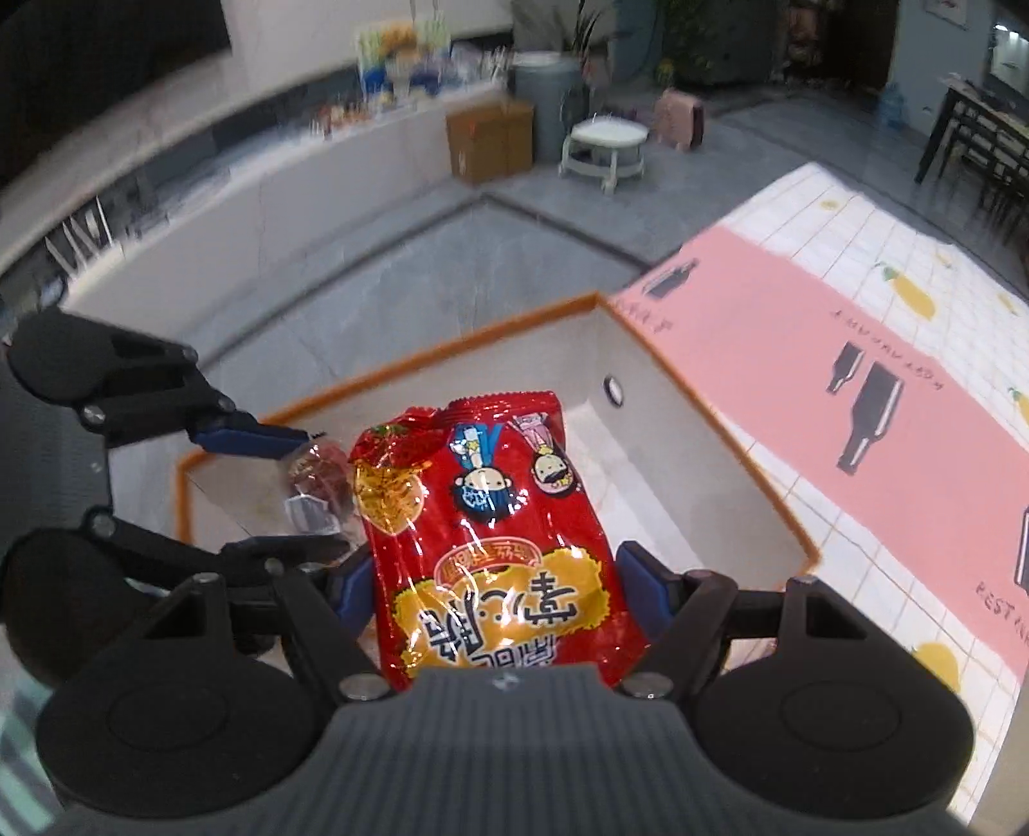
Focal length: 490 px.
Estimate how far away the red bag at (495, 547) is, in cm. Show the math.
True size ≈ 6.2 cm
Edge pixels: (376, 567), (601, 531)
Apparent size = √((601 − 376)² + (567 − 531)²) = 228 px
Depth = focal length × true size / apparent size = 490 × 6.2 / 228 = 13.3 cm
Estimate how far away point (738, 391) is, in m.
0.39
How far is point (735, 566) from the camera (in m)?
0.26
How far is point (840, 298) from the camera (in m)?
0.47
